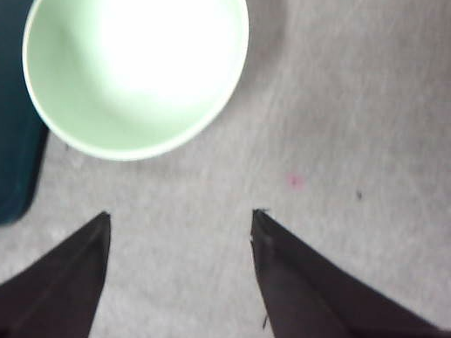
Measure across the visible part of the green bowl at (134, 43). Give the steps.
Actual span ≈ 13.4 cm
Opposite edges: (23, 42), (248, 42)
Span in the image = 248 − 23 = 225 px
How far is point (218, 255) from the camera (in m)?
0.25
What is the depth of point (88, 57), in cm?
28.5
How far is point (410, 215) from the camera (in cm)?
22.8
